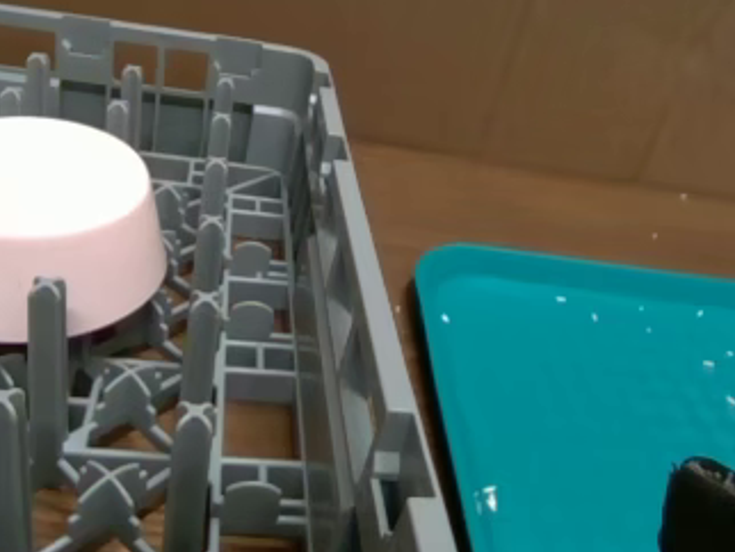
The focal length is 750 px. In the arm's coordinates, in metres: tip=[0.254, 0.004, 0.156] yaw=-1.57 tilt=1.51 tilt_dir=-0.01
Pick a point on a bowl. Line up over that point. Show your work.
Bowl: pixel (23, 224)
Going straight down, the gripper lands: below the picture
Error right in the picture: about -0.093 m
Error up in the picture: about 0.170 m
Picture right, in the arm's axes = (cos(yaw), sin(yaw)) = (cos(-1.57), sin(-1.57)) = (0.001, -1.000)
Picture up, in the arm's axes = (-sin(yaw), cos(yaw)) = (1.000, 0.001)
Move = error right * picture right + error up * picture up = -0.093 * (0.001, -1.000) + 0.170 * (1.000, 0.001) = (0.170, 0.093) m
Goal = tip + move = (0.254, 0.004) + (0.170, 0.093) = (0.424, 0.097) m
Length of the move = sqrt(0.170^2 + 0.093^2) = 0.194 m
Lined up to begin with (within 0.02 m)? 0.194 >= 0.02, so no
